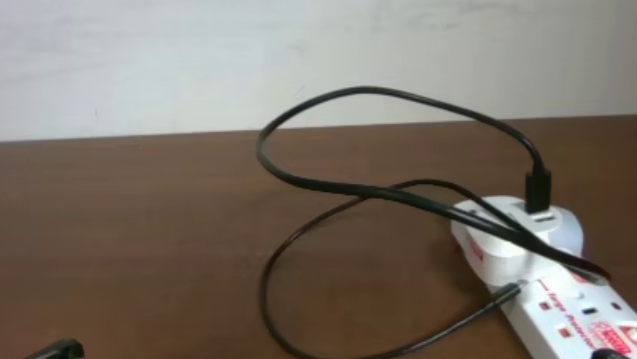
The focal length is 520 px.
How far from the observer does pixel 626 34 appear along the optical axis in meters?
0.544

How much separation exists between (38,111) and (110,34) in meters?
0.150

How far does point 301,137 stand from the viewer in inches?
23.95

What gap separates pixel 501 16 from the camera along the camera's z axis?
0.550 m

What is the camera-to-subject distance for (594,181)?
463mm

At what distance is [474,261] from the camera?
339 mm

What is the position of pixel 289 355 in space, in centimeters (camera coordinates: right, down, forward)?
(-1.7, 10.9, 32.0)

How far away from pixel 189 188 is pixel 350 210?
6.77 inches

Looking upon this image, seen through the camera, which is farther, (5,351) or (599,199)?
(599,199)

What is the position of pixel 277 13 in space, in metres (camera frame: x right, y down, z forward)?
(-0.045, -0.183, 0.572)

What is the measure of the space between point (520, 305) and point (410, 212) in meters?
0.156

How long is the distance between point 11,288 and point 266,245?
0.654 feet

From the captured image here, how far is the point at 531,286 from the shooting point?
0.310m

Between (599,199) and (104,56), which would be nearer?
(599,199)

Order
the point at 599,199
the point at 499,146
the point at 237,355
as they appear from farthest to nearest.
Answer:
the point at 499,146
the point at 599,199
the point at 237,355

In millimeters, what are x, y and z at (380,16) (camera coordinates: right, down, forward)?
(69, -178, 563)

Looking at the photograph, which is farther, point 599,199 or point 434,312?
point 599,199

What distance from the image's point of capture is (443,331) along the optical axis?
12.64 inches

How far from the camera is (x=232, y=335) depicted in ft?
1.119

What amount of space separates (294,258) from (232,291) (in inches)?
2.19

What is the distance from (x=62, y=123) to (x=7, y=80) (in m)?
0.079

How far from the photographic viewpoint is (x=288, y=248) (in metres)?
0.419

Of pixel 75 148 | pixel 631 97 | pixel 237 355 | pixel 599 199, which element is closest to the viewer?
pixel 237 355
